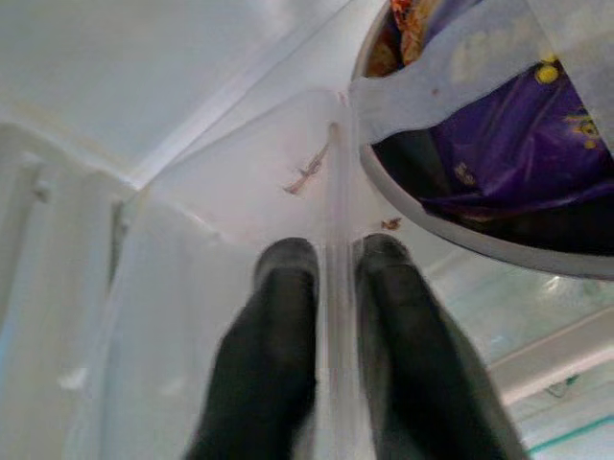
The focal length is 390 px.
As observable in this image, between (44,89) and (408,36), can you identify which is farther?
(44,89)

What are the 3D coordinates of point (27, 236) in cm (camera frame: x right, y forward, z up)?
(-17.4, 24.2, -0.4)

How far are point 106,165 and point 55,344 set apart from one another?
5.42 inches

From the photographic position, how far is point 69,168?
0.285 meters

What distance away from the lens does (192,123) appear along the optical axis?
0.932 feet

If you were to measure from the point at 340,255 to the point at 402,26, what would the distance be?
4.87 inches

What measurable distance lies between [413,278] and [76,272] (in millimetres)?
247

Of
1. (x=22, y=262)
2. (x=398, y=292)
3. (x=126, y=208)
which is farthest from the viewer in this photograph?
(x=126, y=208)

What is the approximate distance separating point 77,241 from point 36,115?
0.288ft

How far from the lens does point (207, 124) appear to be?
0.934ft

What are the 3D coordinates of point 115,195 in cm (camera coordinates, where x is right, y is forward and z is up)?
(-15.1, 30.8, 2.6)

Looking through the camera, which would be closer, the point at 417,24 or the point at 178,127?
the point at 417,24

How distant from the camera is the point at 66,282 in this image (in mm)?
244

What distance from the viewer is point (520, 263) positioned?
0.125m

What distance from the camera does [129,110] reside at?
0.889ft

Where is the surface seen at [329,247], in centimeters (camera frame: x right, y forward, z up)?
(0.6, 10.3, -0.5)

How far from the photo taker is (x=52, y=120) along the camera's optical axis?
26.0 centimetres

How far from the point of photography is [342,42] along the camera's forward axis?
10.47 inches

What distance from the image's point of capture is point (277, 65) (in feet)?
0.893

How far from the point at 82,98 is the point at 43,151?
0.051 m

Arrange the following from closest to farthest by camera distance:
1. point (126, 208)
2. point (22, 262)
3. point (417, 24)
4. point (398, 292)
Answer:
point (398, 292) < point (417, 24) < point (22, 262) < point (126, 208)

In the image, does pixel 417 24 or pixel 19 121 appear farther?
pixel 19 121

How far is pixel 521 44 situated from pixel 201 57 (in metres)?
0.212
